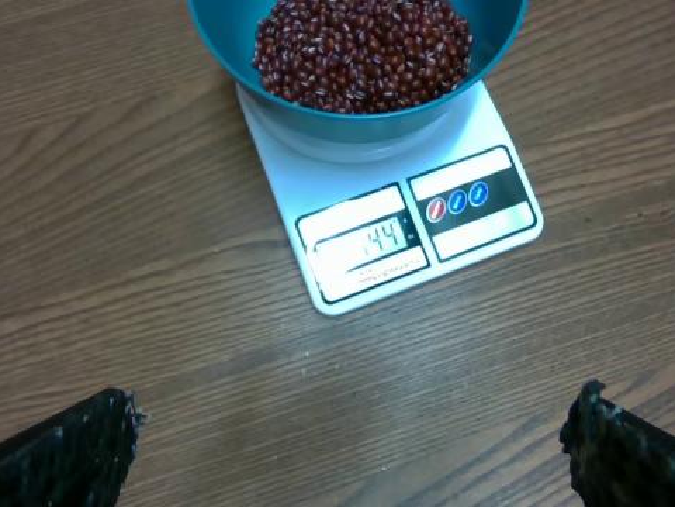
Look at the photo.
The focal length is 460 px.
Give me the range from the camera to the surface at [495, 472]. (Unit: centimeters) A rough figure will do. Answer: 26 cm
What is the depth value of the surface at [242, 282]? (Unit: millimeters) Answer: 292 mm
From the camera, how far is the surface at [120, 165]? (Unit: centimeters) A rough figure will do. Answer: 31 cm
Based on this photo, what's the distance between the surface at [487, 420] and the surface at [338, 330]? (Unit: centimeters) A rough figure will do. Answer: 10 cm
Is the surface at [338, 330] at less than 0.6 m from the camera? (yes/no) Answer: Yes
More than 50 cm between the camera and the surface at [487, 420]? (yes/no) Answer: No
